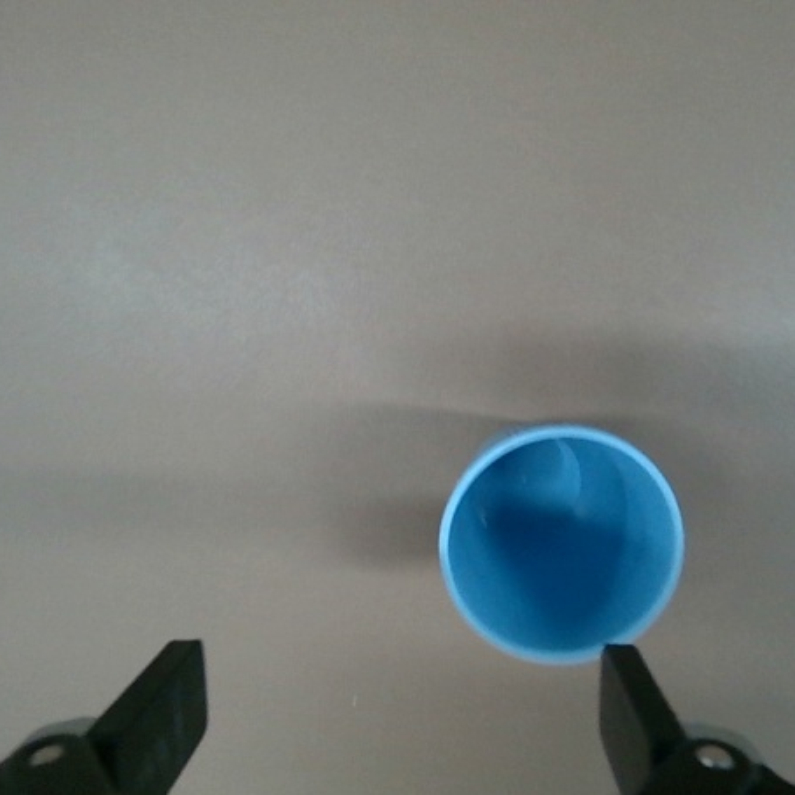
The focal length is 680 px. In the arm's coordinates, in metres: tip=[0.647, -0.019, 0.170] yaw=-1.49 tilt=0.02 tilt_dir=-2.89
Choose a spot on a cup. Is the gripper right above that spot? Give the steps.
Cup: pixel (562, 529)
Going straight down, the gripper lands at: (422, 522)
Gap right in the image ≈ 0.067 m
Gap up in the image ≈ -0.004 m
Image right, in the arm's axes = (cos(yaw), sin(yaw)) = (cos(-1.49), sin(-1.49)) = (0.081, -0.997)
Image up, in the arm's axes = (-sin(yaw), cos(yaw)) = (0.997, 0.081)
Move = gap right × image right + gap up × image up = 0.067 × (0.081, -0.997) + (-0.004) × (0.997, 0.081) = (0.001, -0.067) m
Goal = tip + move = (0.647, -0.019) + (0.001, -0.067) = (0.648, -0.086) m
Length of the move = √(0.001² + (-0.067)²) = 0.067 m
Lined up (within 0.02 m)? 0.067 ≥ 0.02, so no
